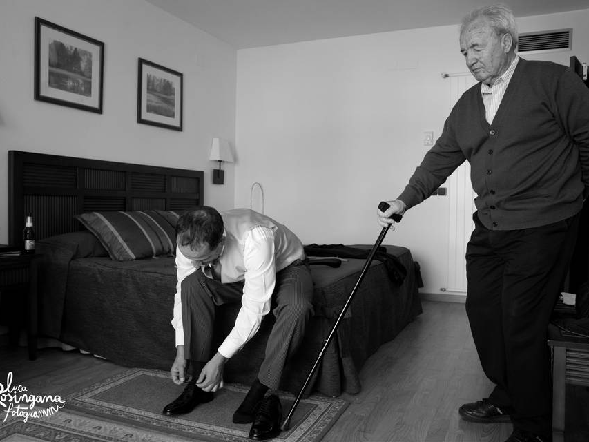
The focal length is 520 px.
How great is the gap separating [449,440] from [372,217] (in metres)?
3.21

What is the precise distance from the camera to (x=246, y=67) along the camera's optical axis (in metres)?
5.53

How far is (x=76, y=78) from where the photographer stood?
3.58 metres

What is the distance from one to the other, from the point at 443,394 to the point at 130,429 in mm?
1385

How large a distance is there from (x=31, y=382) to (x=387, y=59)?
13.1 ft

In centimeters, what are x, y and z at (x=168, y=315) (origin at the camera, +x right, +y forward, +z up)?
(-63, 263, -48)

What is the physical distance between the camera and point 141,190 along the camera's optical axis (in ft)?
13.6

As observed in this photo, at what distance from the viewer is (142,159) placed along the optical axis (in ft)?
13.9

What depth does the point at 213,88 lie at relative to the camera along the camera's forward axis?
5.16 meters

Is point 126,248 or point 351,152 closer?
point 126,248

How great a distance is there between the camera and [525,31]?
4.46m

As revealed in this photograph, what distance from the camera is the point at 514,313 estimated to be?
1.79m

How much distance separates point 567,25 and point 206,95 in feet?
10.5

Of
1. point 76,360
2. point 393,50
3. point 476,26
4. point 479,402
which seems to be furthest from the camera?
point 393,50

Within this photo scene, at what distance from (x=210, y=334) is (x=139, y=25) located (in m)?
2.94

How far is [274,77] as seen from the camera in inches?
214

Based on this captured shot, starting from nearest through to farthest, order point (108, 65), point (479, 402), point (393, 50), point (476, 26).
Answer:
point (476, 26), point (479, 402), point (108, 65), point (393, 50)

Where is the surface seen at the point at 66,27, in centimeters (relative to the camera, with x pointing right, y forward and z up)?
(-153, 350, 130)

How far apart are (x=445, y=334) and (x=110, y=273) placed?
2196mm

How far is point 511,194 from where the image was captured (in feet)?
5.83

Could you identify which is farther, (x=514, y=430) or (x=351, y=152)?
(x=351, y=152)

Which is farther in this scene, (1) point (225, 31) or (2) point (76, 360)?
(1) point (225, 31)

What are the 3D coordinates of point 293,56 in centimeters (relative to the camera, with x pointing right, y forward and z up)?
(-1, 534, 168)
